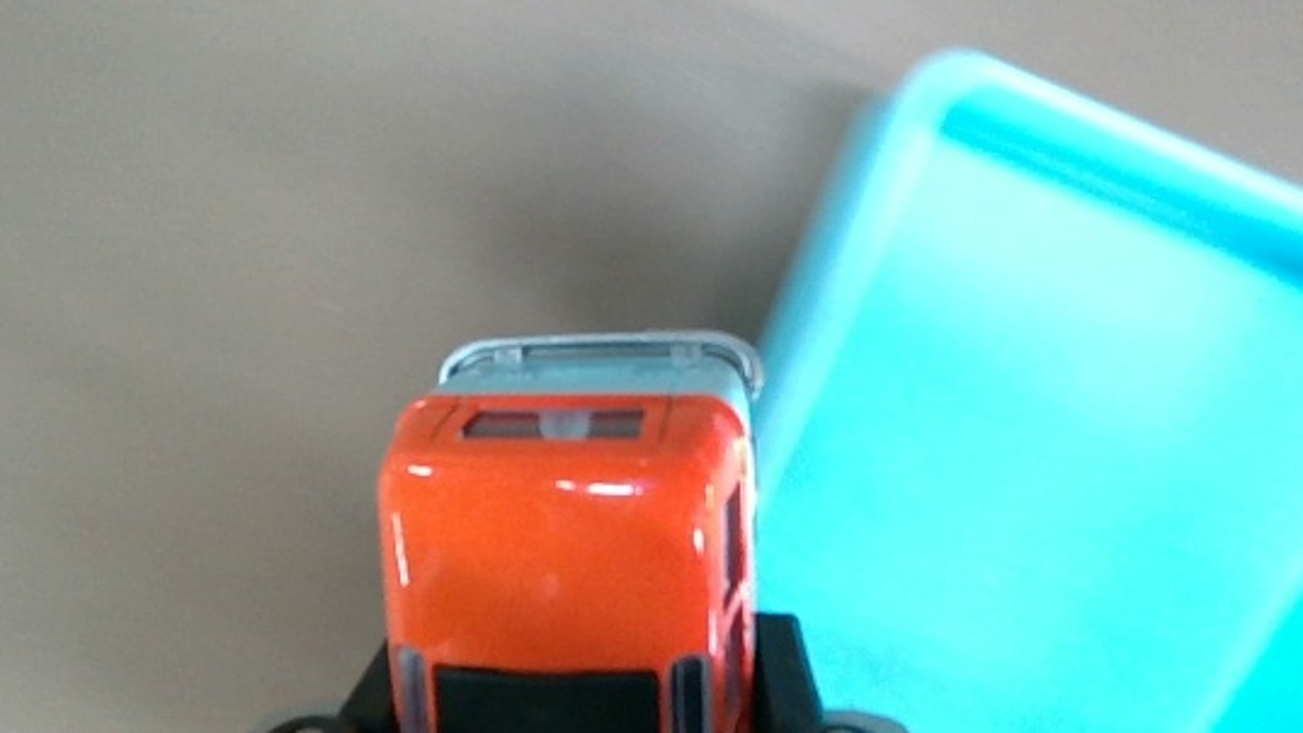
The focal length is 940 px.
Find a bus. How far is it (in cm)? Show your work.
Position in the image: (569, 486)
Edge pixels: (387, 615), (750, 615)
Apparent size = 750 - 387 = 363 px
Actual size ≈ 4.5 cm
Distance from the camera = focal length * actual size / apparent size = 940 * 4.5 / 363 = 11.7 cm
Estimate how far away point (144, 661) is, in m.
0.37
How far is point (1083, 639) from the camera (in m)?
0.36
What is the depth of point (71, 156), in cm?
32.1
